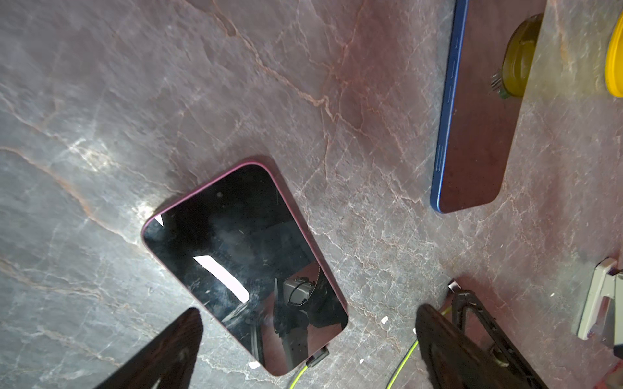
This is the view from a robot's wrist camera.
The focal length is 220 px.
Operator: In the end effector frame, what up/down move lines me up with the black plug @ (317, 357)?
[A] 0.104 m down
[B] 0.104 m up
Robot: [A] 0.104 m down
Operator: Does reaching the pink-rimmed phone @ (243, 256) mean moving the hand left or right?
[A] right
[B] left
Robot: [B] left
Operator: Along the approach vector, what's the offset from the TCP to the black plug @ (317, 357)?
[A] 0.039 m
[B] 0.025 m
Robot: [A] 0.039 m
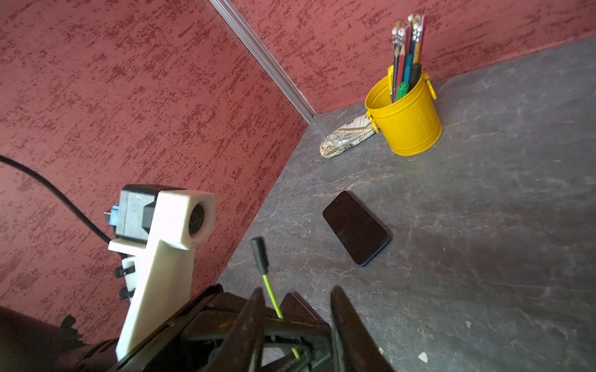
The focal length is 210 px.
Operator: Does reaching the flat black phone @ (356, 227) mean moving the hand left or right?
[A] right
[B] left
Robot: [A] right
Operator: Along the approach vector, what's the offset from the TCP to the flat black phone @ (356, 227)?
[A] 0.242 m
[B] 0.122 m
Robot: [A] 0.242 m
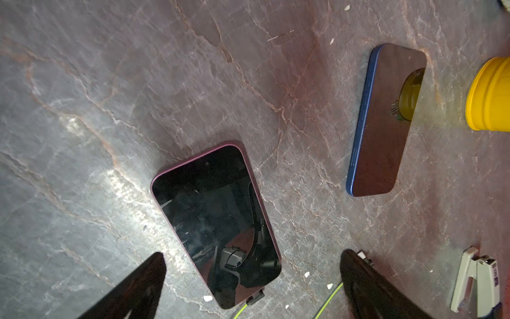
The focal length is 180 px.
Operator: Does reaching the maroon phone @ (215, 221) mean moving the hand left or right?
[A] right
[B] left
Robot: [B] left
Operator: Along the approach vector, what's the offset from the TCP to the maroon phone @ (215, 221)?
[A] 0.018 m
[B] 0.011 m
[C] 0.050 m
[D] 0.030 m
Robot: [C] 0.050 m
